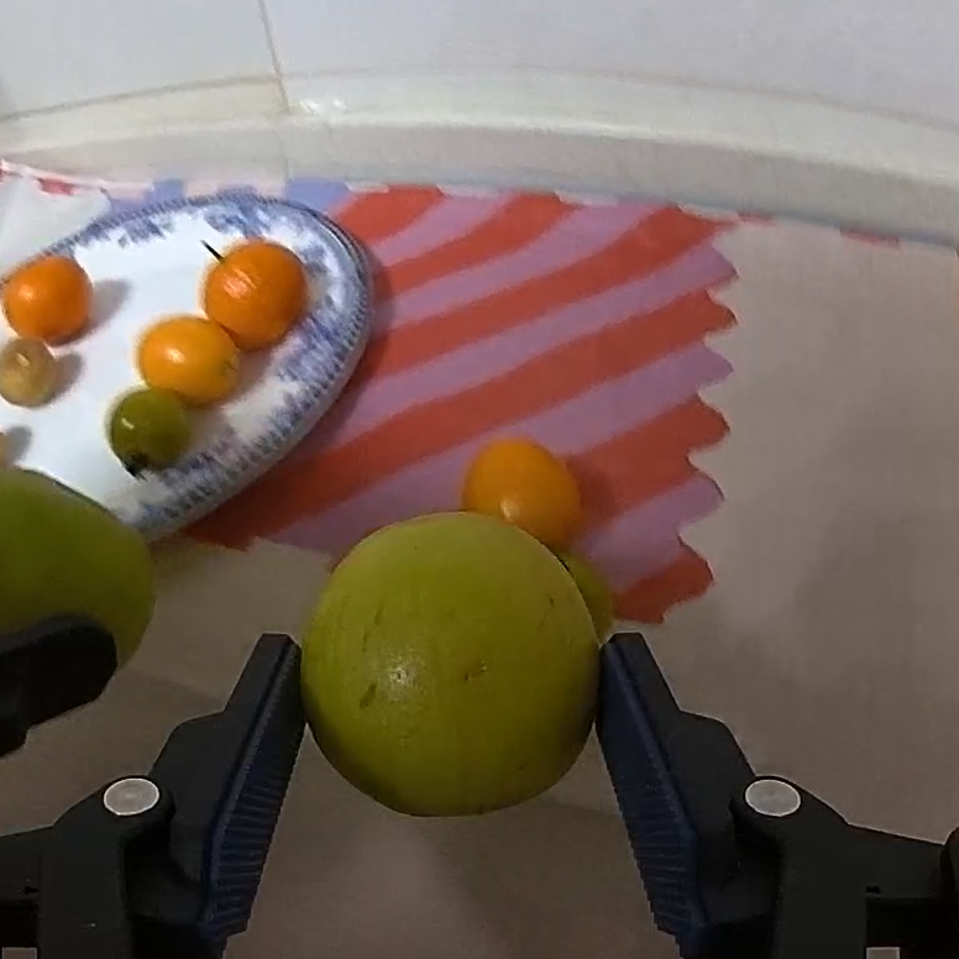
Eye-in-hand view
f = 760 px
Someone wants to drag the large yellow-green fruit located at column 449, row 653 to the blue-patterned white plate located at column 146, row 256. Do they drag it right or left in the picture?
[1] right [2] left
Answer: [2]
With the large yellow-green fruit located at column 449, row 653 as the reference, is the blue-patterned white plate located at column 146, row 256 down or up on screen?
[1] down [2] up
Answer: [2]
Do you think the large yellow-green fruit located at column 449, row 653 is narrow enough for the gripper fingers if they open to 0.03 m?
[1] Yes [2] No
Answer: [2]
which direction in depth does the large yellow-green fruit located at column 449, row 653 travel to get to the blue-patterned white plate located at column 146, row 256: farther from the camera or closer to it?
[1] farther [2] closer
Answer: [1]
